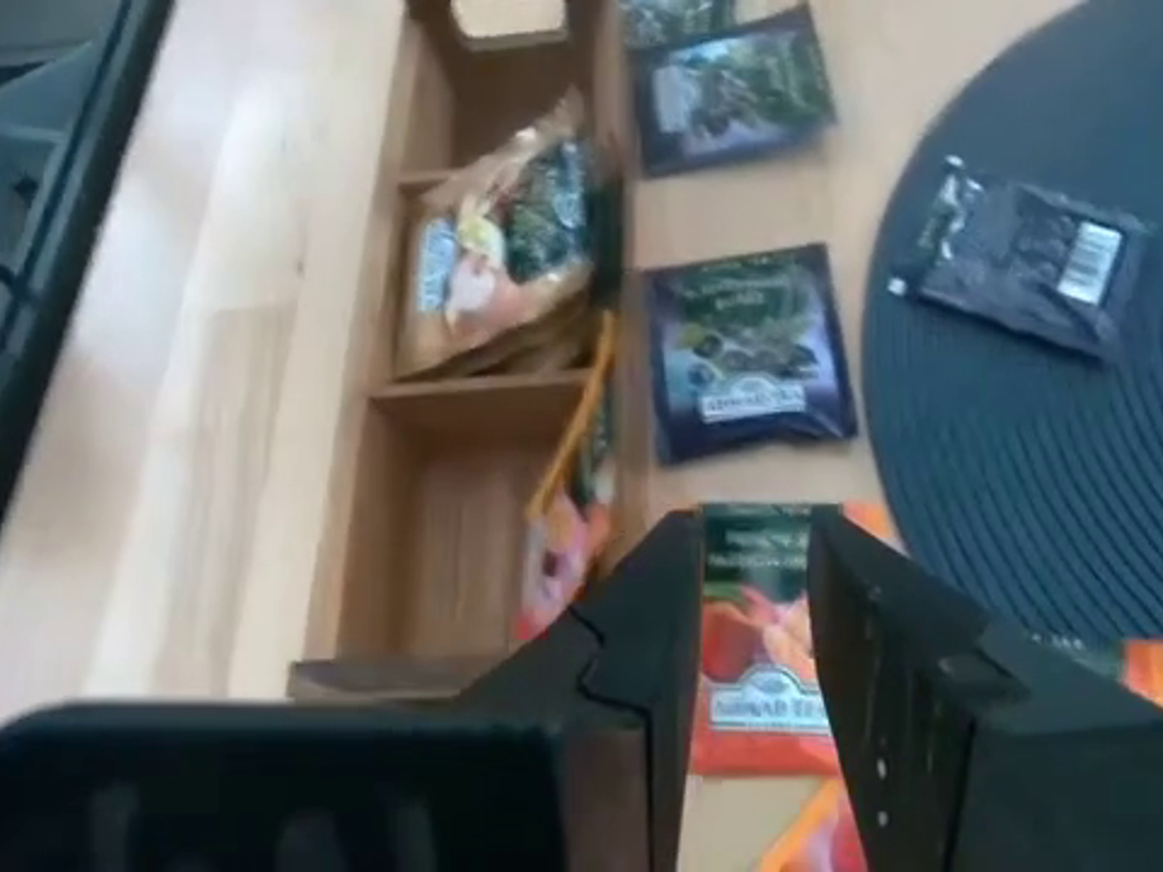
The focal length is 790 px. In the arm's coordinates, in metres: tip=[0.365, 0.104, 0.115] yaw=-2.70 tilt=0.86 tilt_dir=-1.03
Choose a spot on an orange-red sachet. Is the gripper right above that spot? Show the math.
Orange-red sachet: at (754, 667)
Going straight down, the gripper lands at: (771, 709)
Offset right in the image ≈ -0.004 m
Offset up in the image ≈ 0.012 m
Image right, in the arm's axes = (cos(yaw), sin(yaw)) = (cos(-2.70), sin(-2.70)) = (-0.904, -0.427)
Image up, in the arm's axes = (-sin(yaw), cos(yaw)) = (0.427, -0.904)
Move = offset right · image right + offset up · image up = -0.004 · (-0.904, -0.427) + 0.012 · (0.427, -0.904) = (0.009, -0.009) m
New position = tip + move = (0.365, 0.104) + (0.009, -0.009) = (0.374, 0.095) m
Length of the move = √(0.009² + (-0.009)²) = 0.013 m
Lined up (within 0.02 m)? 0.013 < 0.02, so yes
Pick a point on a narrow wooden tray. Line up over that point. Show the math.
Narrow wooden tray: at (454, 461)
Going straight down, the gripper lands at: (771, 709)
Offset right in the image ≈ -0.095 m
Offset up in the image ≈ 0.074 m
Image right, in the arm's axes = (cos(yaw), sin(yaw)) = (cos(-2.70), sin(-2.70)) = (-0.904, -0.427)
Image up, in the arm's axes = (-sin(yaw), cos(yaw)) = (0.427, -0.904)
Move = offset right · image right + offset up · image up = -0.095 · (-0.904, -0.427) + 0.074 · (0.427, -0.904) = (0.117, -0.026) m
New position = tip + move = (0.365, 0.104) + (0.117, -0.026) = (0.482, 0.078) m
Length of the move = √(0.117² + (-0.026)²) = 0.120 m
Already lined up (within 0.02 m)? 0.120 ≥ 0.02, so no
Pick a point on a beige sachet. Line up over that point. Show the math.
Beige sachet: at (497, 231)
Going straight down, the gripper lands at: (771, 709)
Offset right in the image ≈ -0.069 m
Offset up in the image ≈ 0.119 m
Image right, in the arm's axes = (cos(yaw), sin(yaw)) = (cos(-2.70), sin(-2.70)) = (-0.904, -0.427)
Image up, in the arm's axes = (-sin(yaw), cos(yaw)) = (0.427, -0.904)
Move = offset right · image right + offset up · image up = -0.069 · (-0.904, -0.427) + 0.119 · (0.427, -0.904) = (0.113, -0.078) m
New position = tip + move = (0.365, 0.104) + (0.113, -0.078) = (0.478, 0.026) m
Length of the move = √(0.113² + (-0.078)²) = 0.137 m
Already lined up (within 0.02 m)? 0.137 ≥ 0.02, so no
